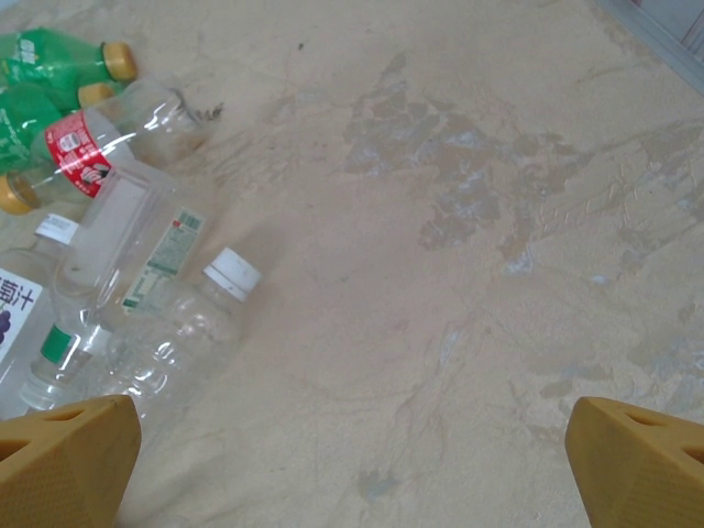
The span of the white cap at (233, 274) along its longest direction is 2.8 cm.
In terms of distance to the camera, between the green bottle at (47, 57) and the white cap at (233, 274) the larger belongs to the green bottle.
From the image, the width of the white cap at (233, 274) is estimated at 2.0 cm.
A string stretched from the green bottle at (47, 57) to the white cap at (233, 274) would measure 26.8 cm.
